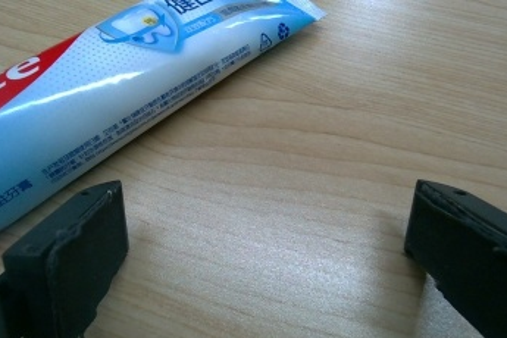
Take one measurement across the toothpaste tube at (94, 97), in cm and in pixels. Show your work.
Actual size ~ 3.7 cm
Endpoints: (59, 45), (124, 143)
Apparent size = sqrt((124 - 59)**2 + (143 - 45)**2) = 118 px
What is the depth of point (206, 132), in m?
0.122
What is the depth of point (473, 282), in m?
0.067
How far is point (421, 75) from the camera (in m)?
0.134
